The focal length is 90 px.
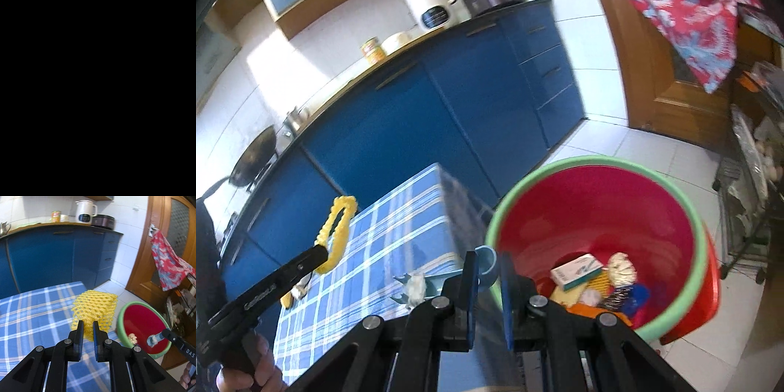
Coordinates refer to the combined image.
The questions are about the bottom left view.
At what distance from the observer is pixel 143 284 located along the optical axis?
3.884 feet

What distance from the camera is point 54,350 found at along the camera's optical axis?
0.055m

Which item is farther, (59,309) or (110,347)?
(59,309)

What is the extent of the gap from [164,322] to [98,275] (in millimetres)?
963

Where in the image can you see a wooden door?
(174, 246)

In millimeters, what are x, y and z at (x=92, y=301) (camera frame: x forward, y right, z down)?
(146, -8, 12)

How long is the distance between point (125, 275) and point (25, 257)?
4.114ft

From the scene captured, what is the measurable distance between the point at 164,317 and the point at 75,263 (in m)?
1.066

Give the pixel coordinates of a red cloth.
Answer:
(169,263)

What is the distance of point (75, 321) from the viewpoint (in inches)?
4.91

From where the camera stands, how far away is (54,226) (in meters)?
0.416

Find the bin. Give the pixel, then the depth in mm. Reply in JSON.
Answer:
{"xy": [142, 325], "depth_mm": 423}

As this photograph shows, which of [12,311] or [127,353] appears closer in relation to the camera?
[127,353]

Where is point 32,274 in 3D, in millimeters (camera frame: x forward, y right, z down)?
(476, -413, -133)

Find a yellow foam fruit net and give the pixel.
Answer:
[95,308]

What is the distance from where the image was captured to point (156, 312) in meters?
0.364

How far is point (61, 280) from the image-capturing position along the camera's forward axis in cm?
72.3

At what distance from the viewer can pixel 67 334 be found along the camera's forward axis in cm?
20.1

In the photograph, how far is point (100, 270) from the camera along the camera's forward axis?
1138 millimetres

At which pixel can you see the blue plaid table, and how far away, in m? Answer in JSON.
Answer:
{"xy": [30, 310], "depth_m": 0.226}

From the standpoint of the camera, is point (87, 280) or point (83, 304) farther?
point (87, 280)

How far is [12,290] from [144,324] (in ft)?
2.568
